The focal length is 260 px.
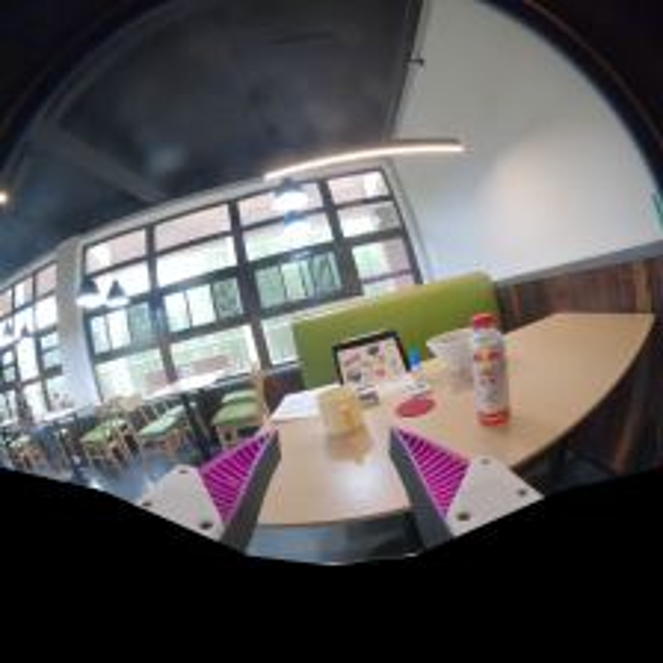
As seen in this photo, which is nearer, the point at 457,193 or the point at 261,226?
the point at 457,193

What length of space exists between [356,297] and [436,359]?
2517 millimetres

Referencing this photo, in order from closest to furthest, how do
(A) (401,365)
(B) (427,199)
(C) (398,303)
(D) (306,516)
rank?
(D) (306,516) → (A) (401,365) → (C) (398,303) → (B) (427,199)

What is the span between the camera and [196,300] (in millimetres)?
3121

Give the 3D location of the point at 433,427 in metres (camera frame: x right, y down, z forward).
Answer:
(0.180, 0.175, 0.416)

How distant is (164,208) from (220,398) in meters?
2.714

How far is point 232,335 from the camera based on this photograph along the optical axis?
126.84 inches

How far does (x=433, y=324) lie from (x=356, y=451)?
47.15 inches

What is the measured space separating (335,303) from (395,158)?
6.907ft

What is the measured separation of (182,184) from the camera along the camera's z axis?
8.054 ft

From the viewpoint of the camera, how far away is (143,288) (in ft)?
9.387

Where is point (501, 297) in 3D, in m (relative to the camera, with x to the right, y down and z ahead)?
(1.058, -0.205, 1.365)

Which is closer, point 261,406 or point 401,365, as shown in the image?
point 401,365

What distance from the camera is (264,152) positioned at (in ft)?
8.039

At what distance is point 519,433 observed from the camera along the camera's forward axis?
0.914 ft

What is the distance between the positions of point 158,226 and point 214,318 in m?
1.736

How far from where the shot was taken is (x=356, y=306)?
1.474 metres

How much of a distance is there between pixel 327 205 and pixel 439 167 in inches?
69.90

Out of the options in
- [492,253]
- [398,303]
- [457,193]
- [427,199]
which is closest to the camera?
[398,303]

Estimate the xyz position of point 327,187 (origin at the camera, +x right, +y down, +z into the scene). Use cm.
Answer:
(-8.5, -197.8, 321.9)

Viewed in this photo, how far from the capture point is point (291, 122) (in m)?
2.018

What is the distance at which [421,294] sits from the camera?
4.755ft

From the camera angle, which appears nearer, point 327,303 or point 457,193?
point 457,193
